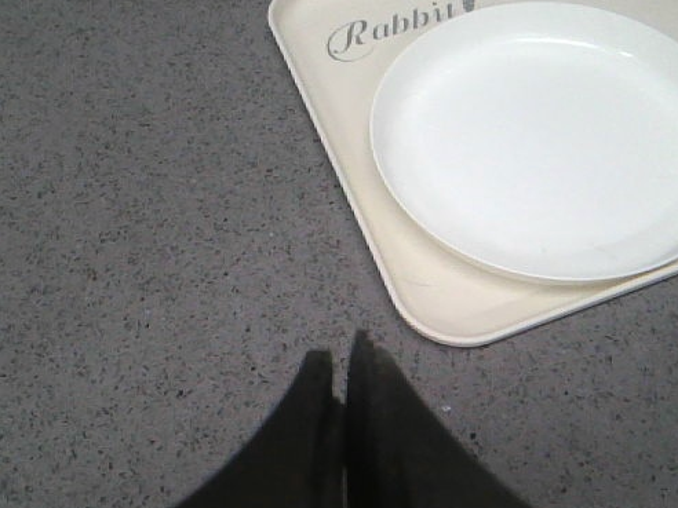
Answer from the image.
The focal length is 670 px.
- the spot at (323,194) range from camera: 35.3 cm
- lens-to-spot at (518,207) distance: 33.7 cm
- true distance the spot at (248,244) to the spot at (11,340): 11.8 cm
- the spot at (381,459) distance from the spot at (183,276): 26.3 cm
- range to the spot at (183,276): 33.2 cm
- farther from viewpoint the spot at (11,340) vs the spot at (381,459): The spot at (11,340)
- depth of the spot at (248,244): 33.9 cm
